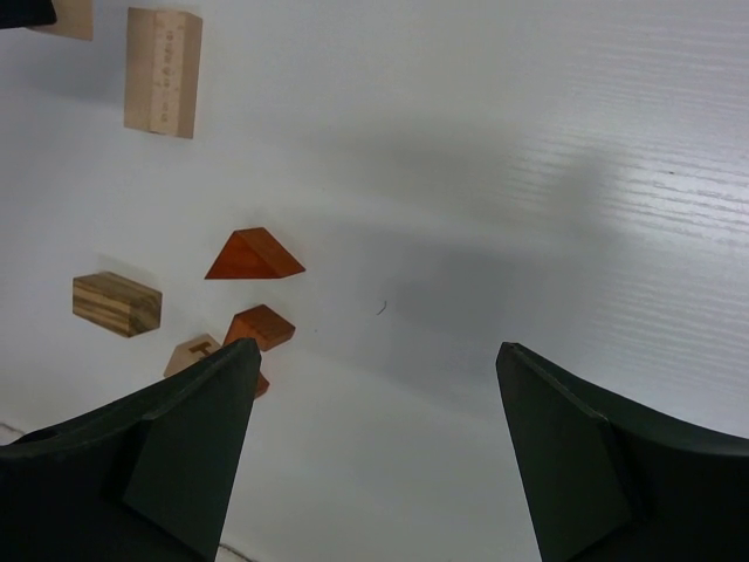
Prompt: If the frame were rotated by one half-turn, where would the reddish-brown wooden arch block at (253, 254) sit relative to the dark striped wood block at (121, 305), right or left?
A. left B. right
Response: A.

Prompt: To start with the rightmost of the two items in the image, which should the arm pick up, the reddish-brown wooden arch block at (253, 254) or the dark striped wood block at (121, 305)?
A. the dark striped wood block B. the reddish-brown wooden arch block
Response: B.

